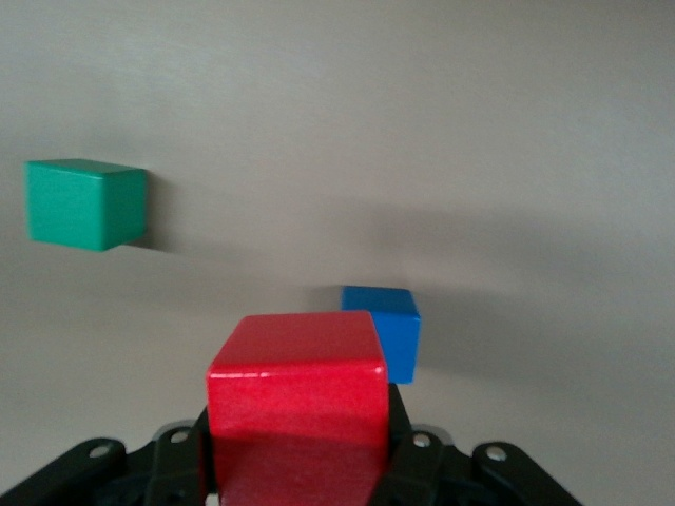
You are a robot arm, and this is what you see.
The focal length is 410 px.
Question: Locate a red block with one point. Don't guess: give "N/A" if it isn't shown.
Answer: (296, 391)

